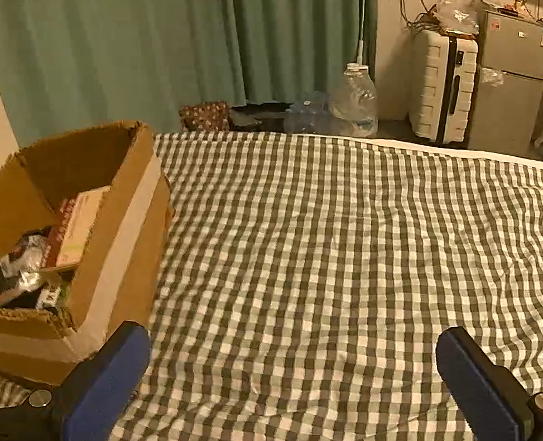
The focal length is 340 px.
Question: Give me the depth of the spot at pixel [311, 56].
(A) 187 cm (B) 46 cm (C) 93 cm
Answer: (A) 187 cm

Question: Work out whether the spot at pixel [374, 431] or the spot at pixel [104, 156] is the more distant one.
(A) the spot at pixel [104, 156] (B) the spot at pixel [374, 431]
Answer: (A) the spot at pixel [104, 156]

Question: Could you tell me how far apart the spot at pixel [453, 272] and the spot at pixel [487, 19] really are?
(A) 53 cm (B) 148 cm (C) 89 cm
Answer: (B) 148 cm

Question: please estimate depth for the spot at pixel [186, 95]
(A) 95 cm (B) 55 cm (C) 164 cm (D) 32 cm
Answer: (C) 164 cm

